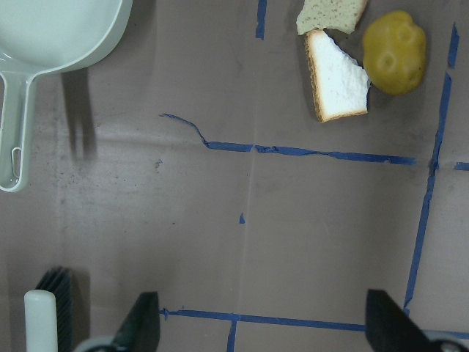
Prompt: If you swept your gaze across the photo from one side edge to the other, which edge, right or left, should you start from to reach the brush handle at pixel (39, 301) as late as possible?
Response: right

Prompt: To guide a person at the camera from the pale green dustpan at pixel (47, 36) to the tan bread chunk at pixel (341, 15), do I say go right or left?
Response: right

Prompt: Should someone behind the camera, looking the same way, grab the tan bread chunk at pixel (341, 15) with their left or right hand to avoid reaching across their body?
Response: right

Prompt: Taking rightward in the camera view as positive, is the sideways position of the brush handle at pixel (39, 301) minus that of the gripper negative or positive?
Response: negative

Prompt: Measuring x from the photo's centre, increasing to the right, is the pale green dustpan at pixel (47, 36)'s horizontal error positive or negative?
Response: negative

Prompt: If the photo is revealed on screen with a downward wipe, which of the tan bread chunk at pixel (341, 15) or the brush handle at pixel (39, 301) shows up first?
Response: the tan bread chunk

